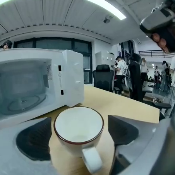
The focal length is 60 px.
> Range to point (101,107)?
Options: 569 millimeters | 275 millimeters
275 millimeters
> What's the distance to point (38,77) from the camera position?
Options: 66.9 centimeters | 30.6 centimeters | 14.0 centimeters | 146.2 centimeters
30.6 centimeters
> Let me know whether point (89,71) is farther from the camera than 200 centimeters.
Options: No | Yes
Yes
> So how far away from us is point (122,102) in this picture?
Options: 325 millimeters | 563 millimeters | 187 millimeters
325 millimeters
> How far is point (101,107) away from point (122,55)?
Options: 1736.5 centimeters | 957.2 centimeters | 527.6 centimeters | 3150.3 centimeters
527.6 centimeters
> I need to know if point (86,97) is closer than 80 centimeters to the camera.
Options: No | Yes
Yes
